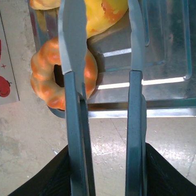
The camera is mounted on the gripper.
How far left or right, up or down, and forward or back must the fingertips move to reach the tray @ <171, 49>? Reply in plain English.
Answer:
75 mm right, 36 mm up and 126 mm forward, relative to the hand.
